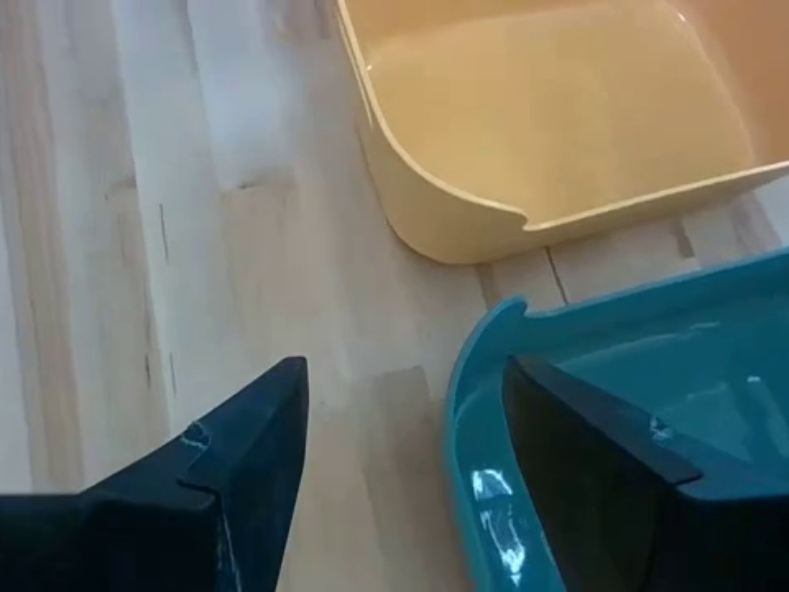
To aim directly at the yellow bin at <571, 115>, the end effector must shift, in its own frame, up.
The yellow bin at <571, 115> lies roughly 27.7 cm from the fingertips.
